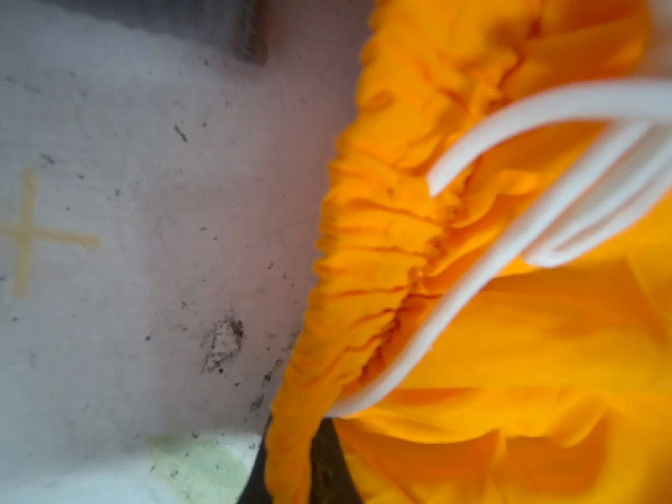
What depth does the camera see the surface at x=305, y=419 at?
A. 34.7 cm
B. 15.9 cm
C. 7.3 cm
C
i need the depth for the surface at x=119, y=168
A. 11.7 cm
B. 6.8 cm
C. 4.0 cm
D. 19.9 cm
B
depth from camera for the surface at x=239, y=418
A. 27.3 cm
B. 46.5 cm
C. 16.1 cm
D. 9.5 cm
D
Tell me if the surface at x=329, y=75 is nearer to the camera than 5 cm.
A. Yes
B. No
B
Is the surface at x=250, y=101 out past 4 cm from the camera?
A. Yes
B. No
A
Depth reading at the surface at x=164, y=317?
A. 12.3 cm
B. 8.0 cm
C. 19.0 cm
B
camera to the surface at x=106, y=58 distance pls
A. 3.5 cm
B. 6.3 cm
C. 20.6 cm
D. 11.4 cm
B
